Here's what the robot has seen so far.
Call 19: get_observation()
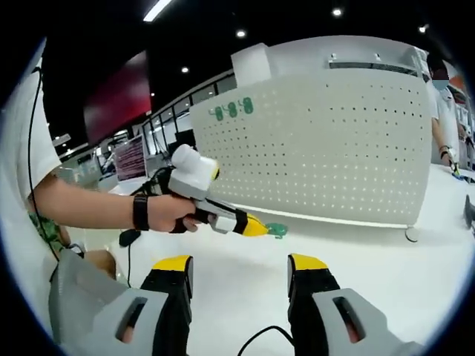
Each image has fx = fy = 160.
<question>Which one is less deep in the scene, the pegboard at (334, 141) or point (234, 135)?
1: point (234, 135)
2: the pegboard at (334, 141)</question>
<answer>2</answer>
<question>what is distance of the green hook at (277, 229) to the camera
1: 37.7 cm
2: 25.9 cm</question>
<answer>2</answer>
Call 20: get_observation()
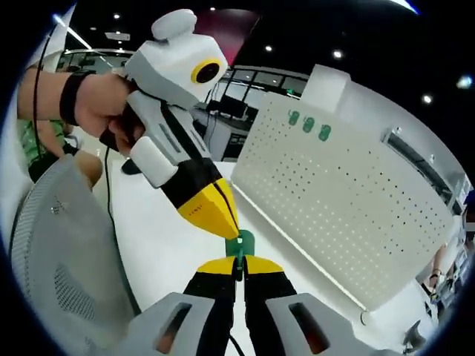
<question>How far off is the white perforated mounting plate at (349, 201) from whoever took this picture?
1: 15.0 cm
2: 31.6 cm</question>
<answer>2</answer>
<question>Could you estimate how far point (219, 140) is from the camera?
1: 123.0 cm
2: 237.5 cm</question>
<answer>2</answer>
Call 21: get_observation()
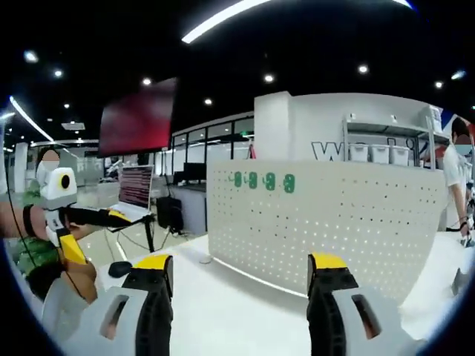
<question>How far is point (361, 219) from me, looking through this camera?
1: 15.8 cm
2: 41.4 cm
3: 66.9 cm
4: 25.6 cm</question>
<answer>4</answer>
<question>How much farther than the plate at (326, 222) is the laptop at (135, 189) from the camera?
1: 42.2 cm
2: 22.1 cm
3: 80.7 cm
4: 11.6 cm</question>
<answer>1</answer>
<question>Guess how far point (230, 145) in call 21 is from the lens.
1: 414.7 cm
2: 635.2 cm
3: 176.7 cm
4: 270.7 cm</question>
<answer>1</answer>
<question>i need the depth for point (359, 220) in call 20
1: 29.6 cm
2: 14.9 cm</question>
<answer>1</answer>
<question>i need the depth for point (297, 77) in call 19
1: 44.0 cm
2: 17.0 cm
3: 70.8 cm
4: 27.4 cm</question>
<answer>4</answer>
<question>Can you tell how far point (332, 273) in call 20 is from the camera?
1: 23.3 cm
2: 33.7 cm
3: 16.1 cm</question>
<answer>2</answer>
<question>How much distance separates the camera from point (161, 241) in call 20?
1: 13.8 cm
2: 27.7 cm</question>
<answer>2</answer>
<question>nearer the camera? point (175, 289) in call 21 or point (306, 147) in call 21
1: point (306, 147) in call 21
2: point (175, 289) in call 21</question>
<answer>2</answer>
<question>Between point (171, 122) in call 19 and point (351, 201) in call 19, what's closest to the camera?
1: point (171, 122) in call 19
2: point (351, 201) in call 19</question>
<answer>2</answer>
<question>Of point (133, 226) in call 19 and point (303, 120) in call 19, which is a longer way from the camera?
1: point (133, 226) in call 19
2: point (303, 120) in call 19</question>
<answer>2</answer>
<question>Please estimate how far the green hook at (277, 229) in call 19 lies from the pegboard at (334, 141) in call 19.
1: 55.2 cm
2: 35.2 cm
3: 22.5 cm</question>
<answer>3</answer>
